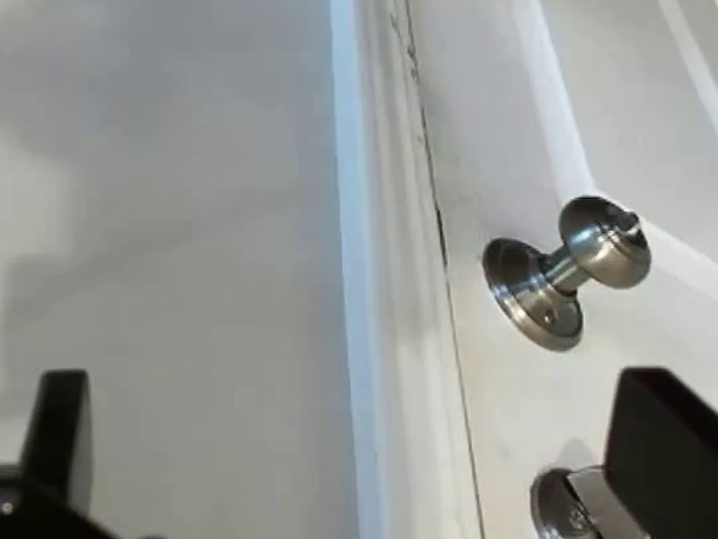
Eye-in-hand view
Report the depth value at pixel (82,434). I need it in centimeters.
About 13.7 cm from the camera.
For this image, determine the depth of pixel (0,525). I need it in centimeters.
Roughly 10.3 cm.
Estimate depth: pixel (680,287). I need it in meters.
The depth is 0.673 m.
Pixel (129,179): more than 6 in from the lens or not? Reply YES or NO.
YES
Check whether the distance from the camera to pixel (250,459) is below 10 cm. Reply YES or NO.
NO
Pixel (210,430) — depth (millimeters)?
The camera is 318 mm from pixel (210,430).
